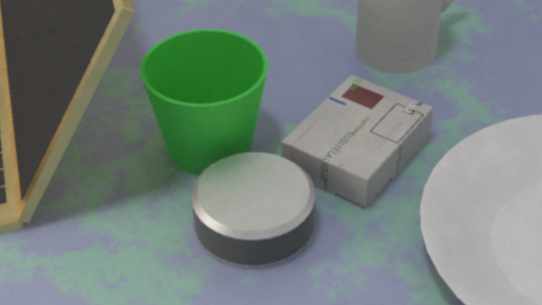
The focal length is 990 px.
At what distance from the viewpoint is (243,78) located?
74.7 cm

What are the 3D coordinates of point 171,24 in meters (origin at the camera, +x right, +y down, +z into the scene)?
(-0.089, -0.114, 0.883)

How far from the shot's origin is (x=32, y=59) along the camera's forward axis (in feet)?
2.436

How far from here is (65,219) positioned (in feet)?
2.307

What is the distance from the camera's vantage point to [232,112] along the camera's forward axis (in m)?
0.687

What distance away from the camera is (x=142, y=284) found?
658mm

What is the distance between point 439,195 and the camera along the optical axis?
0.688 m

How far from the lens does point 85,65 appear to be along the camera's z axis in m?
0.634

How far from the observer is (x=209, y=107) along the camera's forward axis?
2.213ft

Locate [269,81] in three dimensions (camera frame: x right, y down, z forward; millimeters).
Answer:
(-1, -58, 820)
